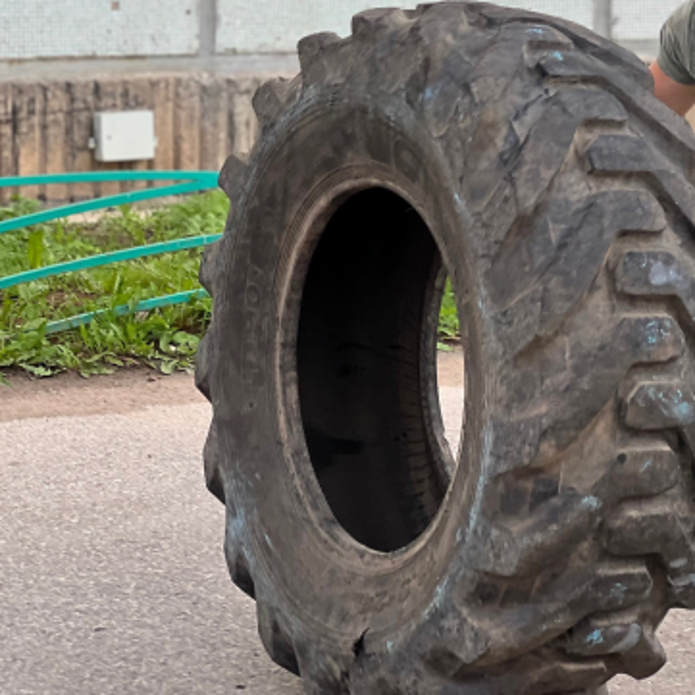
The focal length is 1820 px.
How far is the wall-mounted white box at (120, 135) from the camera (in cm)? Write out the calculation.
Endpoints: (91, 140), (156, 140)
Actual span: about 34.1 cm
Span in pixels = 156 - 91 = 65 px
Distance = focal length * actual span / span in pixels = 1820 * 34.1 / 65 = 954.8 cm
